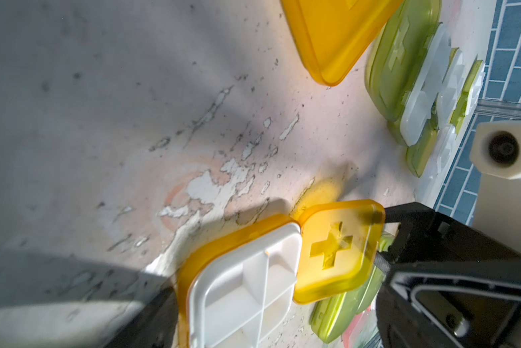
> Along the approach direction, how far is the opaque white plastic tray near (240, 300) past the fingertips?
0.007 m more.
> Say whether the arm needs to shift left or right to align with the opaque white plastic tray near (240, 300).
My answer: left.
